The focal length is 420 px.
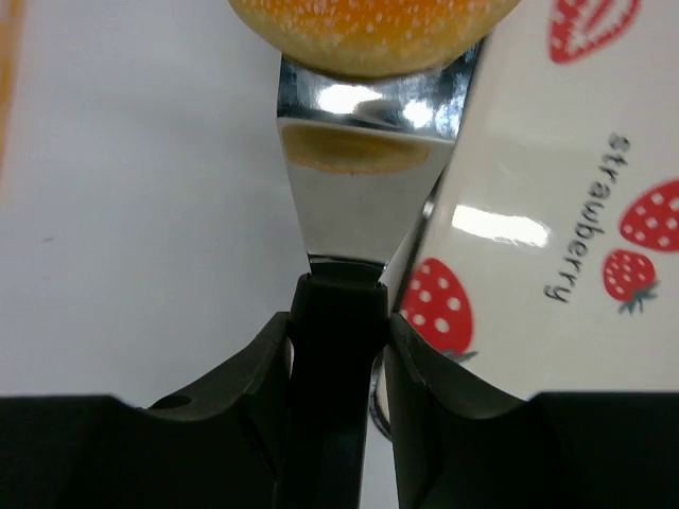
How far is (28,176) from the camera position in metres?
0.271

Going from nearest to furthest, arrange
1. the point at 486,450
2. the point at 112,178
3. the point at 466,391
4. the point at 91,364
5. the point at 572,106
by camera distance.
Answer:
the point at 486,450
the point at 466,391
the point at 572,106
the point at 112,178
the point at 91,364

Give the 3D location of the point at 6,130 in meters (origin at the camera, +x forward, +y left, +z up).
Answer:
(0.266, 0.219, 0.083)

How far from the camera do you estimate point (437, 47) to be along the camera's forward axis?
0.321 ft

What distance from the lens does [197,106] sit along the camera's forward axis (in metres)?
0.258

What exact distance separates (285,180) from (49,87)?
0.160 metres

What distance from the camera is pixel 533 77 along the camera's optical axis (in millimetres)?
245

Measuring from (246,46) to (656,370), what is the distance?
335 mm

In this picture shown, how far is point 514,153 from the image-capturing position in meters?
0.253

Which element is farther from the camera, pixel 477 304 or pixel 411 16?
pixel 477 304

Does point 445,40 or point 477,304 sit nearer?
point 445,40

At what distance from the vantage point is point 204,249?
274 mm

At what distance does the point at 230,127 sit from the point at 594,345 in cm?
27.3

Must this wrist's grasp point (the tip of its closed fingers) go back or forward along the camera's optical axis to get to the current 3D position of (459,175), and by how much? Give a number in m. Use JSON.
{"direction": "forward", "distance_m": 0.108}

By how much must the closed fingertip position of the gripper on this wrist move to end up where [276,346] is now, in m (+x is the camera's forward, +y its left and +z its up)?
(-0.040, 0.016, -0.001)

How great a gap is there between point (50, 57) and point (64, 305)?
0.527 feet

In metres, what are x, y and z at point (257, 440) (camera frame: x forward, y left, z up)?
(0.080, 0.017, -0.035)

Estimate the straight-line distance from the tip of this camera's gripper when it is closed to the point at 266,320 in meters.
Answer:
0.143

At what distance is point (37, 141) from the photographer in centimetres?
26.6

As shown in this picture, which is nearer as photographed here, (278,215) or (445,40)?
(445,40)

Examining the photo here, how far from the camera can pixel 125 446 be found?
39mm

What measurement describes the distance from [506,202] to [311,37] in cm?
19.5

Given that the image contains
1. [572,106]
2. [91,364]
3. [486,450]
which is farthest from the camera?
[91,364]

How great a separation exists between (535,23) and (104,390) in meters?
0.369

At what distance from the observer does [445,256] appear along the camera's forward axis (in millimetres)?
266

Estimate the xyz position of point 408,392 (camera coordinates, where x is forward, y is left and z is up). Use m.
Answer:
(0.093, -0.014, -0.030)

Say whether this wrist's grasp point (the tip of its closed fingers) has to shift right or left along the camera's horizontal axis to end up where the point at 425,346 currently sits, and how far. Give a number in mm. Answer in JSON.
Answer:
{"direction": "right", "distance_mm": 23}
